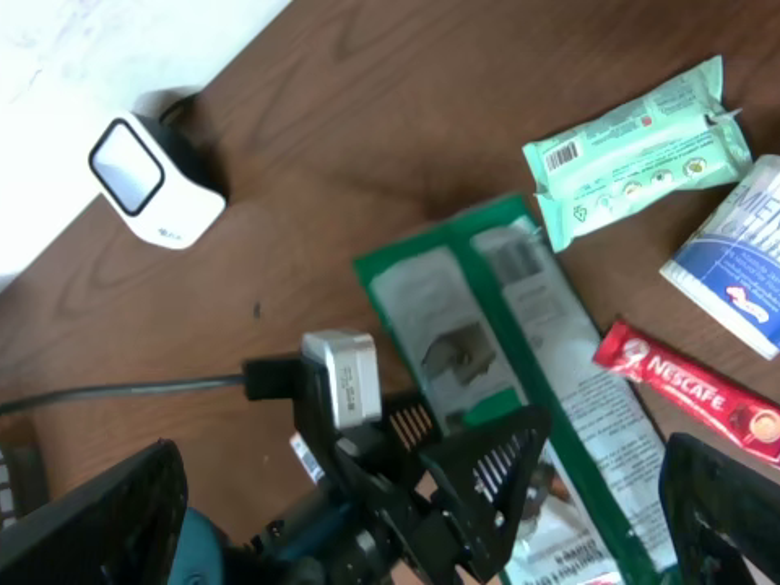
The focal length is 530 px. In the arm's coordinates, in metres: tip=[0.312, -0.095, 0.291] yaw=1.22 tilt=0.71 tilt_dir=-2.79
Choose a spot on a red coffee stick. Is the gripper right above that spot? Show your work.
Red coffee stick: at (762, 428)
Going straight down, the gripper lands at: (631, 379)
Gap right in the image ≈ 0.072 m
Gap up in the image ≈ -0.026 m
Image right, in the arm's axes = (cos(yaw), sin(yaw)) = (cos(1.22), sin(1.22)) = (0.344, 0.939)
Image up, in the arm's axes = (-sin(yaw), cos(yaw)) = (-0.939, 0.344)
Move = gap right * image right + gap up * image up = 0.072 * (0.344, 0.939) + (-0.026) * (-0.939, 0.344) = (0.049, 0.059) m
Goal = tip + move = (0.312, -0.095) + (0.049, 0.059) = (0.361, -0.036) m
Length of the move = sqrt(0.049^2 + 0.059^2) = 0.077 m
Lined up (within 0.02 m)? 0.077 >= 0.02, so no
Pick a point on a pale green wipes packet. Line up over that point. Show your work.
Pale green wipes packet: at (665, 145)
Going straight down, the gripper lands at: (631, 379)
Gap right in the image ≈ 0.028 m
Gap up in the image ≈ 0.148 m
Image right, in the arm's axes = (cos(yaw), sin(yaw)) = (cos(1.22), sin(1.22)) = (0.344, 0.939)
Image up, in the arm's axes = (-sin(yaw), cos(yaw)) = (-0.939, 0.344)
Move = gap right * image right + gap up * image up = 0.028 * (0.344, 0.939) + 0.148 * (-0.939, 0.344) = (-0.129, 0.077) m
Goal = tip + move = (0.312, -0.095) + (-0.129, 0.077) = (0.183, -0.018) m
Length of the move = sqrt((-0.129)^2 + 0.077^2) = 0.150 m
Already lined up (within 0.02 m)? 0.150 >= 0.02, so no
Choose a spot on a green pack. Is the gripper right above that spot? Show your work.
Green pack: at (488, 324)
Going straight down, the gripper lands at: (631, 379)
Gap right in the image ≈ -0.095 m
Gap up in the image ≈ 0.038 m
Image right, in the arm's axes = (cos(yaw), sin(yaw)) = (cos(1.22), sin(1.22)) = (0.344, 0.939)
Image up, in the arm's axes = (-sin(yaw), cos(yaw)) = (-0.939, 0.344)
Move = gap right * image right + gap up * image up = -0.095 * (0.344, 0.939) + 0.038 * (-0.939, 0.344) = (-0.068, -0.076) m
Goal = tip + move = (0.312, -0.095) + (-0.068, -0.076) = (0.244, -0.171) m
Length of the move = sqrt((-0.068)^2 + (-0.076)^2) = 0.102 m
Lined up (within 0.02 m)? 0.102 >= 0.02, so no
